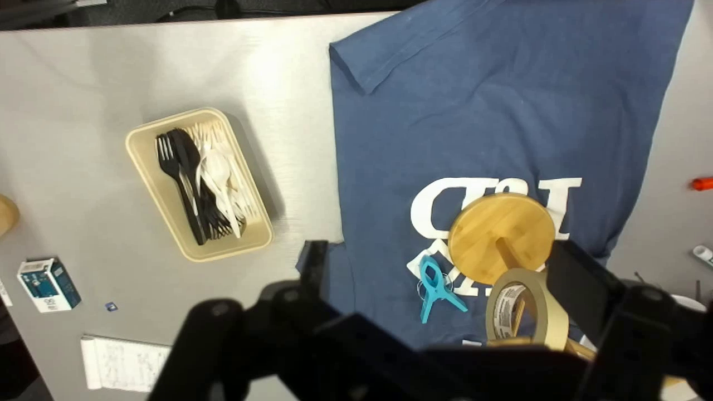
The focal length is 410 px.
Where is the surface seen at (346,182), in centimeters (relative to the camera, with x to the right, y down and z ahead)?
(-1.8, -2.8, 62.3)

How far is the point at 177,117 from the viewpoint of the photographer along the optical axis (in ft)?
1.77

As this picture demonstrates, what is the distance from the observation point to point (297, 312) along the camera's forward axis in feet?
0.35

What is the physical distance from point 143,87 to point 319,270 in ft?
1.82

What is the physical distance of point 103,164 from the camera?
622 mm

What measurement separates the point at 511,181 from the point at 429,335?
317 millimetres

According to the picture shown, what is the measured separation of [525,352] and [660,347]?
1.06 inches

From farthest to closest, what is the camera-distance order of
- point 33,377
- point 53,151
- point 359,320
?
point 33,377 > point 53,151 > point 359,320

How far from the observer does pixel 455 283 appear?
0.69 m

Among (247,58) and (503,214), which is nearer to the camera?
(247,58)

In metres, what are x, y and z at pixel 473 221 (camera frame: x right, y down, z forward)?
(0.178, 0.032, 0.628)

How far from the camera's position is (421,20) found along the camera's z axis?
0.51 meters

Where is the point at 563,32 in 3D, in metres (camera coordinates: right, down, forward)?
(0.258, -0.211, 0.511)

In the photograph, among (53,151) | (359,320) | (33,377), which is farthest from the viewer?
(33,377)

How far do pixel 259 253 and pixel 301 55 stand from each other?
1.074 ft

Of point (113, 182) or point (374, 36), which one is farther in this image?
point (113, 182)

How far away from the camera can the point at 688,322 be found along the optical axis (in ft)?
0.36

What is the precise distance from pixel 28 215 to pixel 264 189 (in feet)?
1.29

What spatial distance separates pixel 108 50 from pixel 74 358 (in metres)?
0.61

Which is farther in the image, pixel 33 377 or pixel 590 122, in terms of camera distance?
pixel 33 377

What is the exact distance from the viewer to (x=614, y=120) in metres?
0.56

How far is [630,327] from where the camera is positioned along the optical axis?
0.09 m

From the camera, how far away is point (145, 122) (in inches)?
23.35
